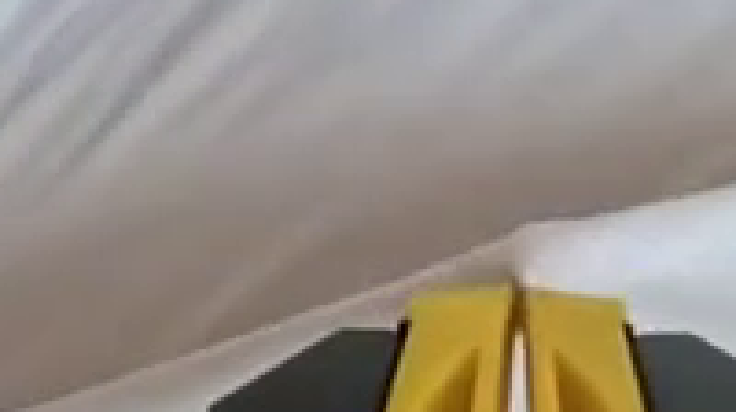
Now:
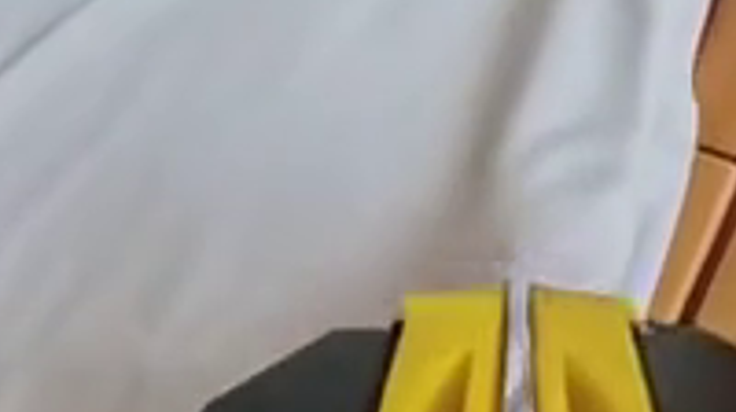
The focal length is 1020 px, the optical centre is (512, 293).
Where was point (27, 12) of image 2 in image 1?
[619, 94]
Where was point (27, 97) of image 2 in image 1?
[617, 212]
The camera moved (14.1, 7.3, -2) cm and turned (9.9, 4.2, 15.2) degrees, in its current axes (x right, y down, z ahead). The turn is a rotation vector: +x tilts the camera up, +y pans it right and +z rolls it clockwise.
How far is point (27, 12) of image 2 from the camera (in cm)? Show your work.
Match in image 1: (619, 94)
Lens distortion: too large to triangulate
Depth ~ 27.2 cm
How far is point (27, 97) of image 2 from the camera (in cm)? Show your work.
Match in image 1: (617, 212)
Lens distortion: too large to triangulate
Depth ~ 26.2 cm
